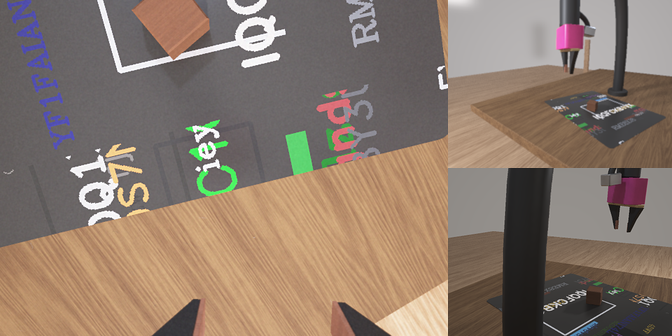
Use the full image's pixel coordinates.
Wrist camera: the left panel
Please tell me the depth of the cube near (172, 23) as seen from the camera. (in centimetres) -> 20.4 centimetres
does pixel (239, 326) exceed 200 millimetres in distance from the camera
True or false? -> True
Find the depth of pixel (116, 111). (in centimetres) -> 24.1 centimetres
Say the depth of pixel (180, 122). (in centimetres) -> 24.3 centimetres
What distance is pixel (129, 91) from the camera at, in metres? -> 0.239 metres
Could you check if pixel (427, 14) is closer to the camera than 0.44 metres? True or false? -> True
